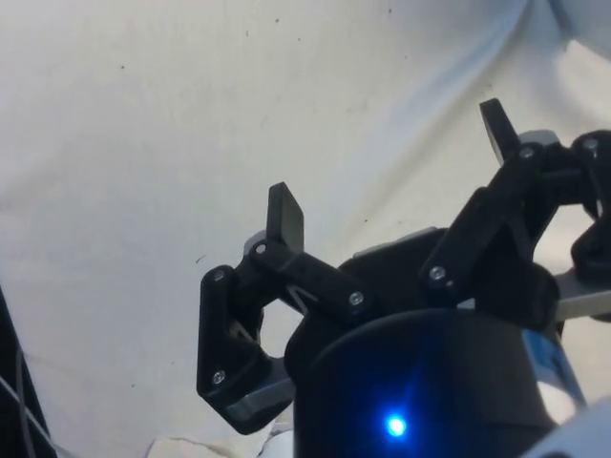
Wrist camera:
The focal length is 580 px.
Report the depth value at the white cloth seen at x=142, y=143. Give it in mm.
568

